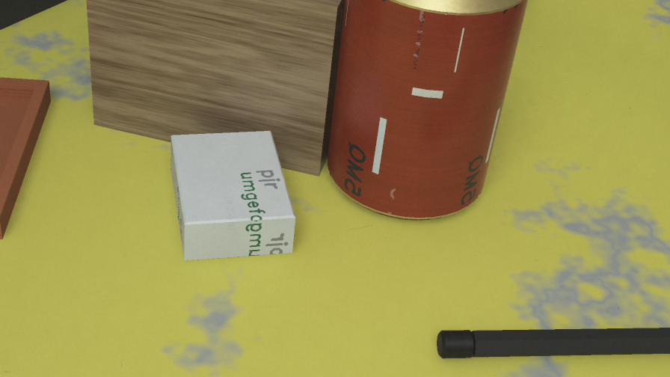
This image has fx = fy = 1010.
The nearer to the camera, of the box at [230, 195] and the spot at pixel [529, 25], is the box at [230, 195].
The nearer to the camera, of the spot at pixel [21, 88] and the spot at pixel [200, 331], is the spot at pixel [200, 331].
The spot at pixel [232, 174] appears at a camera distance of 43 cm.
